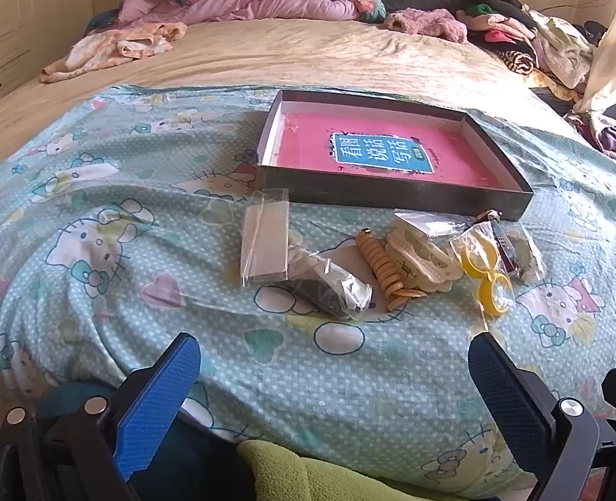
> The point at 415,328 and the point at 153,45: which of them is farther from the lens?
The point at 153,45.
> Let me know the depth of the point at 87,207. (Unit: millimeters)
293 mm.
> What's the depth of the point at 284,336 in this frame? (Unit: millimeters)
230 mm.
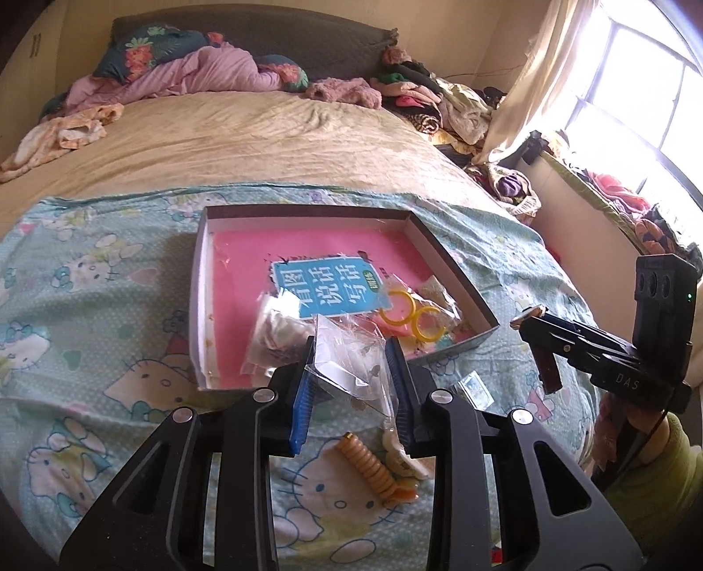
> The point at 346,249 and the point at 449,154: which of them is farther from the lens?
The point at 449,154.
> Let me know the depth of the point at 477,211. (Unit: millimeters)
566 mm.
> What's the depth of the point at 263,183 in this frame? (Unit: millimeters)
405 mm.
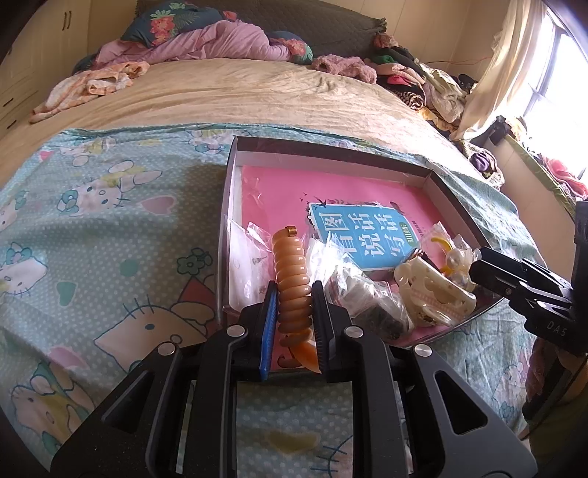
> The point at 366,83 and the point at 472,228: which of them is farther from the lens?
The point at 366,83.
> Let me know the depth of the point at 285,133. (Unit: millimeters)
327 mm.
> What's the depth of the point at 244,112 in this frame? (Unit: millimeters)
374 mm.
